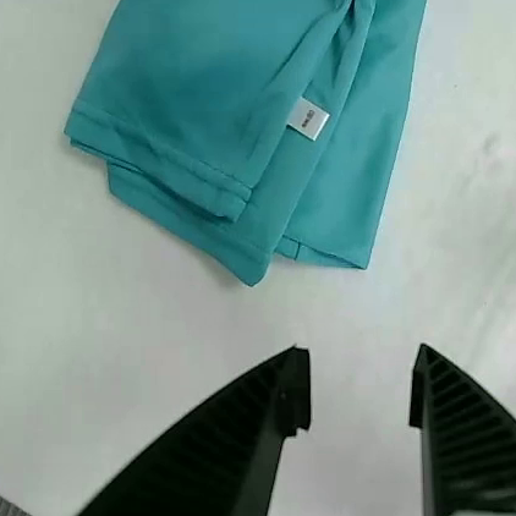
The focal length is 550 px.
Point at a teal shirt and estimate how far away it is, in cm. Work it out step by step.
Location: (252, 116)
Endpoints: (70, 140), (400, 140)
Size in the image = 400 - 70 = 330 px
Physical size ≈ 16.1 cm
Depth = focal length · physical size / size in the image = 550 · 16.1 / 330 = 26.8 cm
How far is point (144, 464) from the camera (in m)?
0.093
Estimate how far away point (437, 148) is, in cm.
25.6
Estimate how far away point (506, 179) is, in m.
0.251
